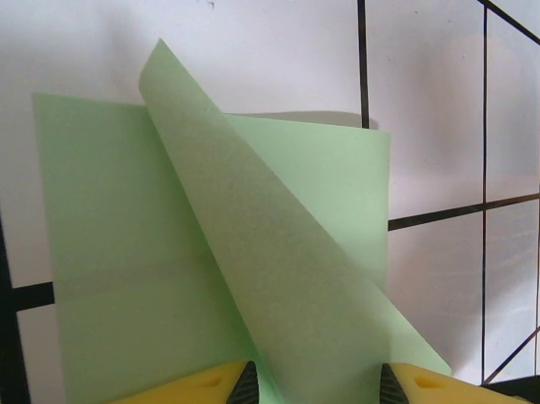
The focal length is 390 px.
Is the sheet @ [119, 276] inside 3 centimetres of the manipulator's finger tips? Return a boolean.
False
